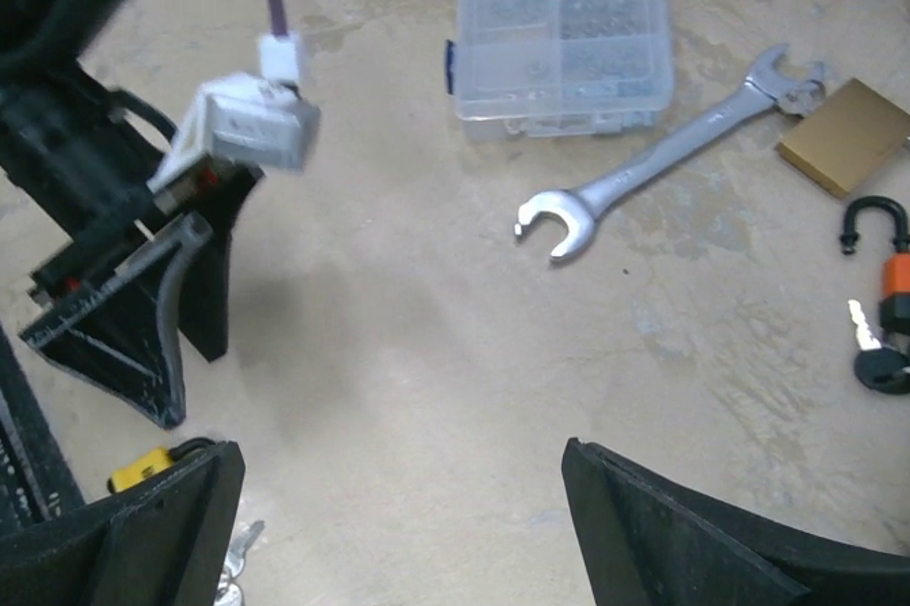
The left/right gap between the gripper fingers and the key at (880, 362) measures 26 cm to the right.
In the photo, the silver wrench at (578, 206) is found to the right of the gripper.
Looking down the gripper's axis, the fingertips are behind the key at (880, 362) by 14 cm.
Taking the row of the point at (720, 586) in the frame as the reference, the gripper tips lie above it.
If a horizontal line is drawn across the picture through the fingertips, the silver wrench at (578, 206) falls above it.
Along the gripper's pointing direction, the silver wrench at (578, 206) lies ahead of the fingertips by 25 cm.
